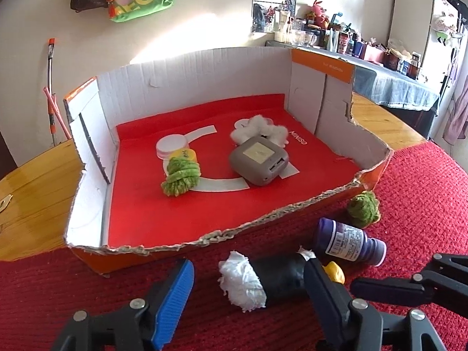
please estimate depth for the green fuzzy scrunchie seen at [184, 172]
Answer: Approx. 18 cm.
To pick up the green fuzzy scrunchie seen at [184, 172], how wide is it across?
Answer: Approx. 3 cm.
